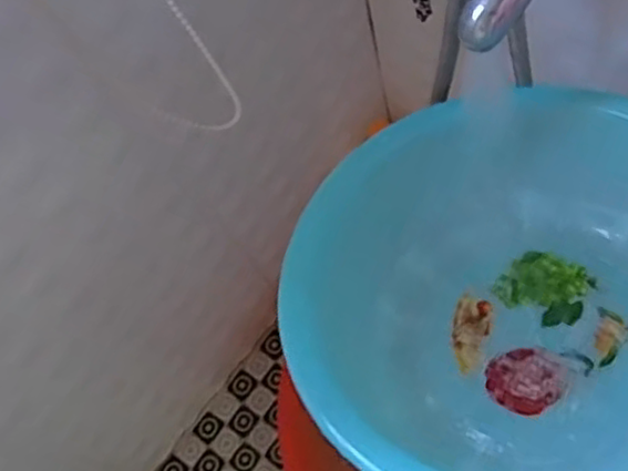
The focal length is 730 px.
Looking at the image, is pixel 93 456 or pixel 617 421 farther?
pixel 93 456

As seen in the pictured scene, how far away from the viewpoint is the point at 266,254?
95.4 centimetres

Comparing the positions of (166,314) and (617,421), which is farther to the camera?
(166,314)

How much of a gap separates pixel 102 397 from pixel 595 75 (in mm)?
612

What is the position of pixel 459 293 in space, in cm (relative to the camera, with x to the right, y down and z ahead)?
(11.2, 4.3, 55.5)

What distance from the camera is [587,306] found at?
1.683 ft

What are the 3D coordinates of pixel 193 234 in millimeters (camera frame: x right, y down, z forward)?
(-123, -5, 812)

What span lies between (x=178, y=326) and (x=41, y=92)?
16.41 inches

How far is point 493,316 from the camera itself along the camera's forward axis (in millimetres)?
530

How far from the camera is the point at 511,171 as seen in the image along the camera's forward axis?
1.826 ft

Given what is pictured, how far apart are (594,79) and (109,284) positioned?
50.2 centimetres

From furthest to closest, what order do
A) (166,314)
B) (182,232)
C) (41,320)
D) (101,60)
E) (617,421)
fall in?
1. (166,314)
2. (182,232)
3. (41,320)
4. (101,60)
5. (617,421)

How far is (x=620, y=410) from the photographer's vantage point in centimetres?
45.3

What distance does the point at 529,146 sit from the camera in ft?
1.798

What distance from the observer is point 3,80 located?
1.689 ft

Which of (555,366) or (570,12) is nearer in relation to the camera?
(555,366)

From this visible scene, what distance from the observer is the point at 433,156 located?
0.548m

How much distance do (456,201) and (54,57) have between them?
30.6 centimetres

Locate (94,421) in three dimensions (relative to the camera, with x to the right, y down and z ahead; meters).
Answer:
(-0.227, 0.193, 0.873)

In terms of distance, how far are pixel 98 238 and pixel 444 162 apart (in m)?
0.332

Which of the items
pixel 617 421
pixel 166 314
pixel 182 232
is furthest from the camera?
pixel 166 314

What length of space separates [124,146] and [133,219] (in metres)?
0.102

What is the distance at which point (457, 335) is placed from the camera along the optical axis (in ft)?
1.730
